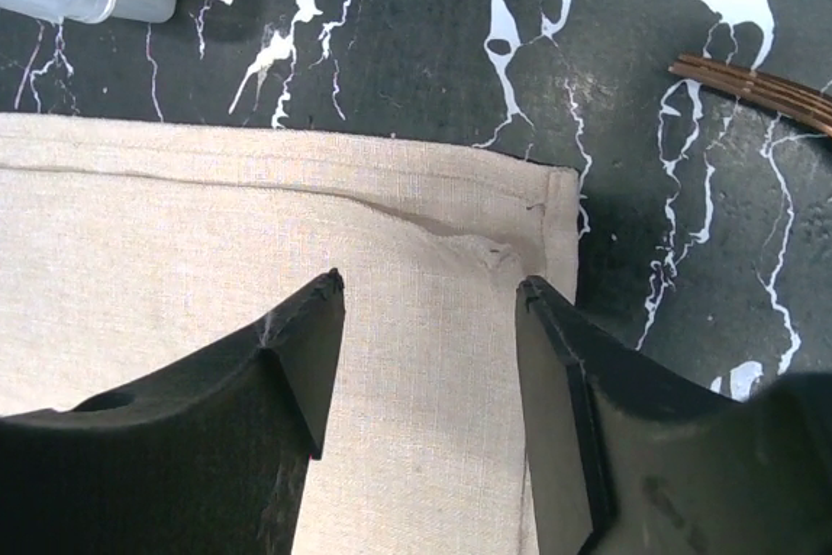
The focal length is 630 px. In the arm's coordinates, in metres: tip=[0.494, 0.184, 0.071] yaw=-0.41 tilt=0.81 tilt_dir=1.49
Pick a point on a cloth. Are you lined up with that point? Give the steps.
Cloth: at (70, 244)
Going straight down, the gripper lands at: (484, 250)
Offset right in the image ≈ -0.171 m
Offset up in the image ≈ -0.005 m
Image right, in the arm's axes = (cos(yaw), sin(yaw)) = (cos(-0.41), sin(-0.41)) = (0.917, -0.399)
Image up, in the arm's axes = (-sin(yaw), cos(yaw)) = (0.399, 0.917)
Move = offset right * image right + offset up * image up = -0.171 * (0.917, -0.399) + (-0.005) * (0.399, 0.917) = (-0.159, 0.064) m
Goal = tip + move = (0.494, 0.184) + (-0.159, 0.064) = (0.335, 0.248) m
Length of the move = sqrt((-0.159)^2 + 0.064^2) = 0.171 m
Lined up (within 0.02 m)? 0.171 >= 0.02, so no
